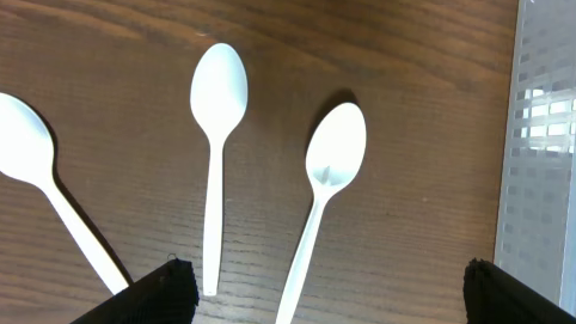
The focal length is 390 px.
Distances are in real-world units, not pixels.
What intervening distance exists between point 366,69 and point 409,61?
0.033 m

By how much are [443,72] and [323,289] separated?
0.591ft

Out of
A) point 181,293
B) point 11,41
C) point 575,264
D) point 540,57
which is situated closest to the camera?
point 181,293

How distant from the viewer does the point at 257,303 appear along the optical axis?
0.898ft

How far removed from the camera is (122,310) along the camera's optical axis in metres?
0.074

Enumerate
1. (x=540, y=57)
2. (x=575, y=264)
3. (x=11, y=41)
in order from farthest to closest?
(x=11, y=41), (x=540, y=57), (x=575, y=264)

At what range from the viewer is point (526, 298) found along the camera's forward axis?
0.227ft

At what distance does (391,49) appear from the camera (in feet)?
0.895

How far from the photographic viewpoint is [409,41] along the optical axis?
0.273 m

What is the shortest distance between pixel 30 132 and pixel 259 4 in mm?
171

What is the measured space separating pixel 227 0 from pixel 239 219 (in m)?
0.151

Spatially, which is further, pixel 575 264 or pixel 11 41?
pixel 11 41

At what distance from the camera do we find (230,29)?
0.881 ft

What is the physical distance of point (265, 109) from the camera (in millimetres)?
271

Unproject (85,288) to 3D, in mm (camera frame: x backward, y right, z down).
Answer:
(-270, -131, 82)

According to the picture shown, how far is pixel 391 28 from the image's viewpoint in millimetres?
272

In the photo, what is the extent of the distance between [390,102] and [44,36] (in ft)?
0.774

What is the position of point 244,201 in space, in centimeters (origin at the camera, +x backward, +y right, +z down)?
(-27.2, -2.9, 2.7)

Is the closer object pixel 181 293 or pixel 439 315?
pixel 181 293

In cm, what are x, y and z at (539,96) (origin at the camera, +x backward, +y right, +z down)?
(-23.7, 16.5, -4.3)

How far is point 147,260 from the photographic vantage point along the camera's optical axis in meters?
0.271
